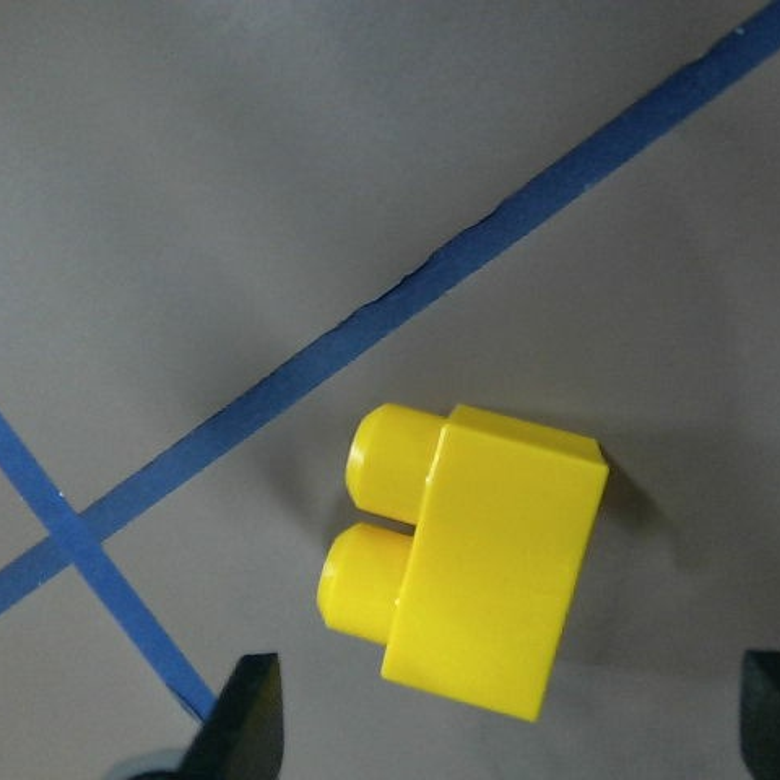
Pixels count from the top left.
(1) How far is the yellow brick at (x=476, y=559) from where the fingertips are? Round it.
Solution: 1 inch
